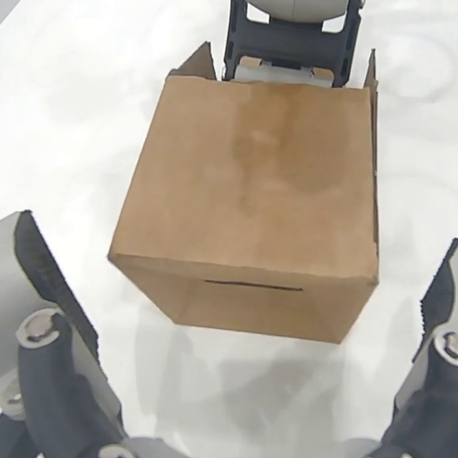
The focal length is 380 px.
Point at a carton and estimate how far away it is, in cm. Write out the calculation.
Location: (256, 179)
Edges: (130, 181), (377, 202)
Size in pixels = sqrt((377 - 130)^2 + (202 - 181)^2) = 248 px
Physical size ≈ 7.8 cm
Distance from the camera = focal length * physical size / size in pixels = 380 * 7.8 / 248 = 12.0 cm
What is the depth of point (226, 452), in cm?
15.5
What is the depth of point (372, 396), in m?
0.162
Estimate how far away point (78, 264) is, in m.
0.201
